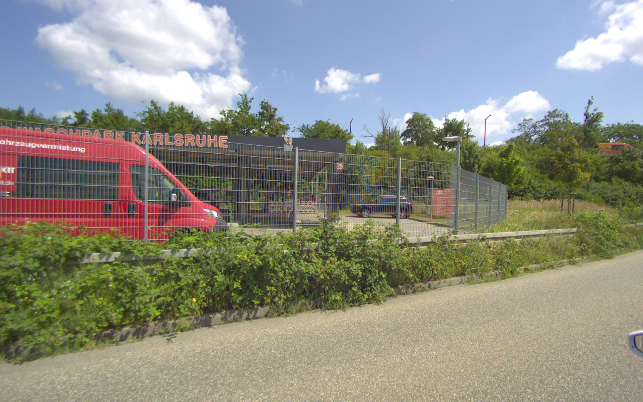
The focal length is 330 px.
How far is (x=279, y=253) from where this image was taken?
4.61 m

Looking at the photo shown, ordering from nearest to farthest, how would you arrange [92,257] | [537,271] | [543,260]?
[92,257], [537,271], [543,260]

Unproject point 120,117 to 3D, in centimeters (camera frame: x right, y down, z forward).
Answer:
(-3638, -1480, 5902)

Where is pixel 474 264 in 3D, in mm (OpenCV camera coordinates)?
(3127, 1210, 6839)

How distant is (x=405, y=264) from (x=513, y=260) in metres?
3.30

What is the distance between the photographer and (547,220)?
9.99 meters

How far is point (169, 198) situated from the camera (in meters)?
6.31

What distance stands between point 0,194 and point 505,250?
952cm

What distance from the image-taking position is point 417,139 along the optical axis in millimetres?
72136

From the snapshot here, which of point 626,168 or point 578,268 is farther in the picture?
point 626,168

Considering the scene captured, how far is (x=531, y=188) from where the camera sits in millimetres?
35040

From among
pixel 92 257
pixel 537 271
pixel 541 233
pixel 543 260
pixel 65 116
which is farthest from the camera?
pixel 65 116

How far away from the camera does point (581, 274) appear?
289 inches

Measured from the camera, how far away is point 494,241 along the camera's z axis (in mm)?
7869

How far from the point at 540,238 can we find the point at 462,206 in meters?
2.13

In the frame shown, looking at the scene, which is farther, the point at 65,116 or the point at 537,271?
the point at 65,116

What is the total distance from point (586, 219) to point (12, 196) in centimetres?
1484

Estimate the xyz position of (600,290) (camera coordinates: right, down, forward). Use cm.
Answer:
(494, 149, 590)

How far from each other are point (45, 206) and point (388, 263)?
19.1 ft

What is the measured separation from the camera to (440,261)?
21.2 ft

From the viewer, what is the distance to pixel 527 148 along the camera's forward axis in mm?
43450

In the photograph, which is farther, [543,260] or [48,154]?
[543,260]

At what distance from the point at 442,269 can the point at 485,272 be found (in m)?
1.39
